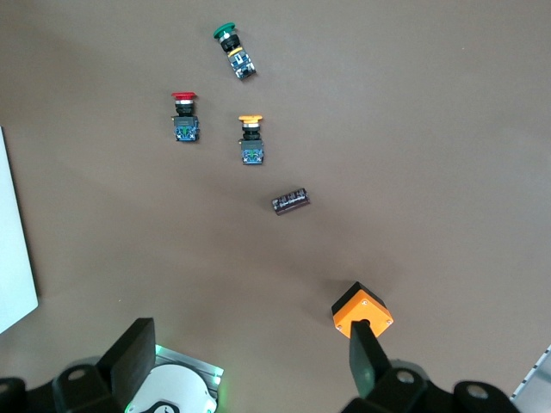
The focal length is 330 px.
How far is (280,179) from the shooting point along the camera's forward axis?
1.924 ft

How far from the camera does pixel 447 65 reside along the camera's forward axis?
0.527m

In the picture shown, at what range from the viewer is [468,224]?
0.596 meters

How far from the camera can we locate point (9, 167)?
59.8cm

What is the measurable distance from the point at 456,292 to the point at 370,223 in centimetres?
22.3

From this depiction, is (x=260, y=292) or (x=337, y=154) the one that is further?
(x=260, y=292)

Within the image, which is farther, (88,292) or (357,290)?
(88,292)

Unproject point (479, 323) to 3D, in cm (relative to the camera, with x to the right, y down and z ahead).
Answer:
(39.7, 22.6, 64.8)

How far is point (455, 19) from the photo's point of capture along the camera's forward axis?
51.0cm

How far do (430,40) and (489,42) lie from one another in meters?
0.091

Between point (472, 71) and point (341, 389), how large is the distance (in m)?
0.652

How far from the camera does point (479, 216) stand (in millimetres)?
591

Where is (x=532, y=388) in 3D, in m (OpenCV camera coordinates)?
(0.526, 0.373, 0.683)

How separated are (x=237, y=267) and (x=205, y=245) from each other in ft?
0.239

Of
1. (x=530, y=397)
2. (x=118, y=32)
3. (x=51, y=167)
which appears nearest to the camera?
(x=118, y=32)

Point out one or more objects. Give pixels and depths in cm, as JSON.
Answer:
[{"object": "orange box", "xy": [362, 311], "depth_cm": 57.8}]

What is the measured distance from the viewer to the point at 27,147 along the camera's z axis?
1.929 feet

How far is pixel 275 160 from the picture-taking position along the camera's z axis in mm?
578
